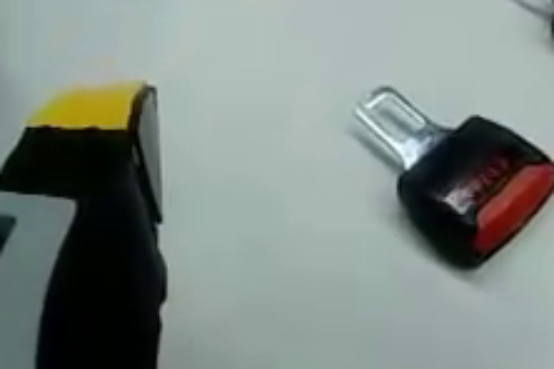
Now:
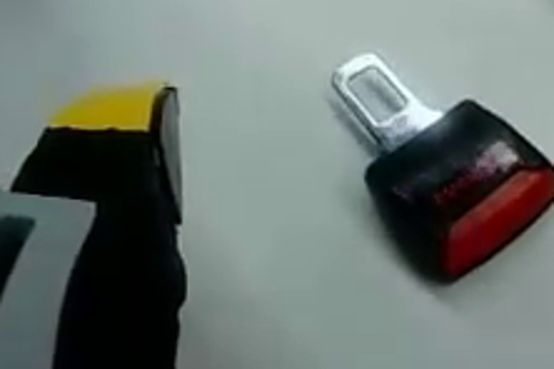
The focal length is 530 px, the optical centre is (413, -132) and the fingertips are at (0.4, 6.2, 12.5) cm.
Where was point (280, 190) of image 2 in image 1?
[319, 207]
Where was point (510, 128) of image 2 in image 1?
[515, 135]
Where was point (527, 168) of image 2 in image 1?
[533, 164]
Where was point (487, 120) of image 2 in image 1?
[496, 131]
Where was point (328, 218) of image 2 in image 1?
[362, 224]
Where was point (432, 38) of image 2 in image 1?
[432, 71]
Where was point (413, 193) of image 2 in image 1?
[441, 195]
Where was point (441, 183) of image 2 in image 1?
[464, 182]
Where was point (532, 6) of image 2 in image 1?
[511, 39]
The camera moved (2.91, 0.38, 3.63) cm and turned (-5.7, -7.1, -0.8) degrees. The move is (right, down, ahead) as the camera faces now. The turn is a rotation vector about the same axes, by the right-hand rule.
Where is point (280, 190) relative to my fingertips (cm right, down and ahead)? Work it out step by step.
Same point in image 1: (319, 207)
Lens distortion: significant, but it mostly cancels in the depth
With the camera's turn undone = (319, 207) rotated by (5.7, 7.1, 0.8) degrees = (385, 132)
Shift in x = 385 - 280 = 105 px
Pixels from centre = 385 - 413 = -28 px
Depth = (focal length · move right - pixels from centre · move ahead) / shift = (530 · 2.91 - (-28) · 3.63) / 105 = (1542.3 - (-101.64)) / 105 = 1643.94 / 105 = 15.7 cm
Right of the camera ≈ -4.6 cm
Down from the camera ≈ 11.4 cm
Offset = (right, down, depth) - fingertips = (-4.6, 11.4, 15.7) - (0.4, 6.2, 12.5) = (-5.0, 5.2, 3.2) cm
Would closing now pinch that exact spot? no
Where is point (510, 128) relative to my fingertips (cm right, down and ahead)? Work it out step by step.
Same point in image 1: (515, 135)
Lens distortion: significant, but it mostly cancels in the depth
With the camera's turn undone = (515, 135) rotated by (5.7, 7.1, 0.8) degrees = (576, 81)
Shift in x = 576 - 510 = 66 px
Pixels from centre = 576 - 413 = 163 px
Depth = (focal length · move right - pixels from centre · move ahead) / shift = (530 · 2.91 - 163 · 3.63) / 66 = (1542.3 - 591.69) / 66 = 950.61 / 66 = 14.4 cm
Right of the camera ≈ 2.9 cm
Down from the camera ≈ 7.8 cm
Offset = (right, down, depth) - fingertips = (2.9, 7.8, 14.4) - (0.4, 6.2, 12.5) = (2.5, 1.6, 1.9) cm
Would closing now pinch that exact spot? no
